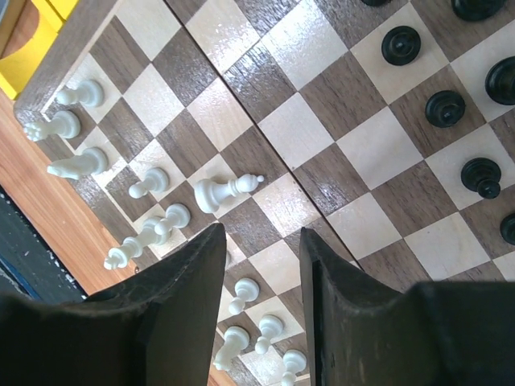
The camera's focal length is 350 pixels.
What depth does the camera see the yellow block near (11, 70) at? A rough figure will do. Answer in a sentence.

Its depth is about 23 cm.

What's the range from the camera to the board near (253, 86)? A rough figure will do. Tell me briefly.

Roughly 17 cm from the viewpoint.

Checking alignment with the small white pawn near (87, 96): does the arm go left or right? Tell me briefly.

Going by the photo, left.

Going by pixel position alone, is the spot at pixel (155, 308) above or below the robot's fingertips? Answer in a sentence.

The spot at pixel (155, 308) appears below the robot's fingertips in the photo.

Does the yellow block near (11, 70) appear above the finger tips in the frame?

Yes.

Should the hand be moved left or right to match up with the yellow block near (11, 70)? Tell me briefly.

Left, as far as I can tell.

